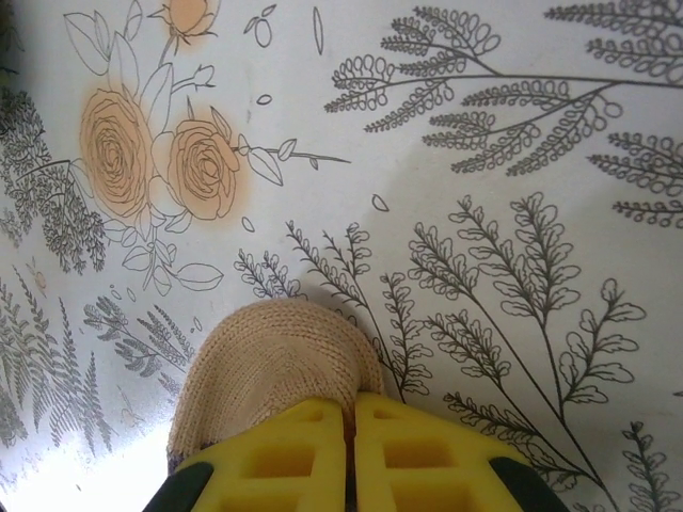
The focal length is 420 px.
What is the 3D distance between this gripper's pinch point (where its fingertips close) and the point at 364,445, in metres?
0.026

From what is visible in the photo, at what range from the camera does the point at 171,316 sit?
5.18 inches

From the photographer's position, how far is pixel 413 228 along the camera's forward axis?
0.262 ft

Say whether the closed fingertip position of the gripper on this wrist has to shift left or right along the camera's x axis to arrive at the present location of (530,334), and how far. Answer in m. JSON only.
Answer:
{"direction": "right", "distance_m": 0.031}

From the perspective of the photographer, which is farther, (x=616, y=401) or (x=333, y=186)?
(x=333, y=186)

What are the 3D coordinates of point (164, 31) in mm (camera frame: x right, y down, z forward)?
(-46, -57, 105)

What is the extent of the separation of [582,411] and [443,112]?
5.7 cm

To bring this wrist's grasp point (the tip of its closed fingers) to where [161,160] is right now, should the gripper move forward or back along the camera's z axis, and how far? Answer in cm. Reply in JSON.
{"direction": "forward", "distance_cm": 2.4}

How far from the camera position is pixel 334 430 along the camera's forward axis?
73 mm

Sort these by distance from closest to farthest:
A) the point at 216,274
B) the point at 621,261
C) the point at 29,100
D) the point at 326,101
1. the point at 621,261
2. the point at 326,101
3. the point at 216,274
4. the point at 29,100

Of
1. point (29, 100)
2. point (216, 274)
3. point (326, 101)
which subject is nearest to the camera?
point (326, 101)

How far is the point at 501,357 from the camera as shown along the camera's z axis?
0.076m

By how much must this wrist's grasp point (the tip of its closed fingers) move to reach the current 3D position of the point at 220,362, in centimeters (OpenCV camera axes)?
(-3.2, -0.9, 1.0)

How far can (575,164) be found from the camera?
63 mm

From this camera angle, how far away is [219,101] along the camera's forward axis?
100mm

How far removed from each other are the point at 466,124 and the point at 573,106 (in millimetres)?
16

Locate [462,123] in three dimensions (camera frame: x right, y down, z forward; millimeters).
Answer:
(20, -23, 71)

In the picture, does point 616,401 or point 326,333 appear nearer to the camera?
point 616,401

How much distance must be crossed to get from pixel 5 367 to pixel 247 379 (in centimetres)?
22.1

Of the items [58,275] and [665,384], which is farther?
[58,275]

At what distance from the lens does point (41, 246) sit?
0.569 feet

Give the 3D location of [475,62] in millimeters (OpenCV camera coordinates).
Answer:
(21, -31, 67)

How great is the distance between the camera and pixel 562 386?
0.234 ft

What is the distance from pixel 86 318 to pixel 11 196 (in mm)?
67

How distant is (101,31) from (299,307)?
0.329 feet

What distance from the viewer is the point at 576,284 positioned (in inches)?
2.62

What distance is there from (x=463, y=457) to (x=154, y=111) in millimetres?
112
